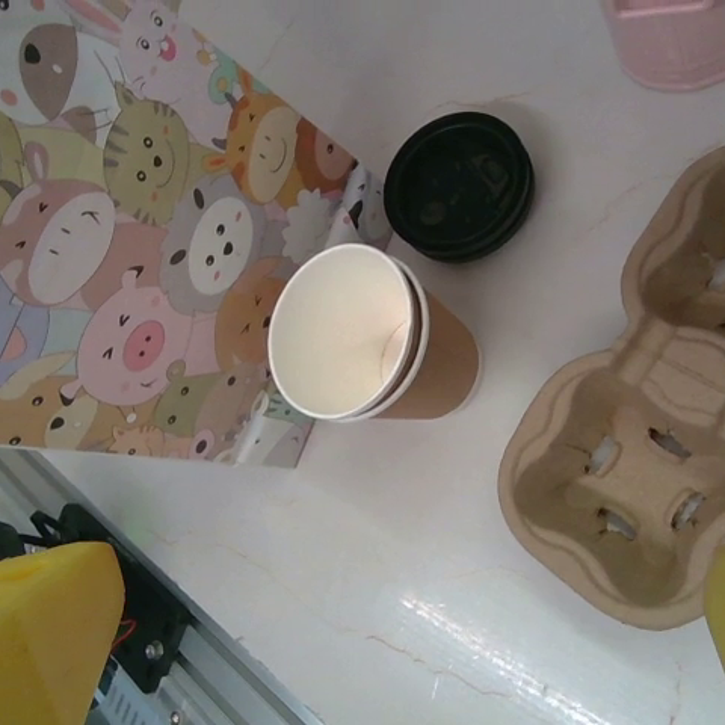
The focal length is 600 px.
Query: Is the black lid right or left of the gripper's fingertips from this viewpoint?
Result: right
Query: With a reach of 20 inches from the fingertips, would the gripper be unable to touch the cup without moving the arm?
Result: nope
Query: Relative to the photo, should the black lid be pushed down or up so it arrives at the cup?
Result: down
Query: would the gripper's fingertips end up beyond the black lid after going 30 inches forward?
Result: yep
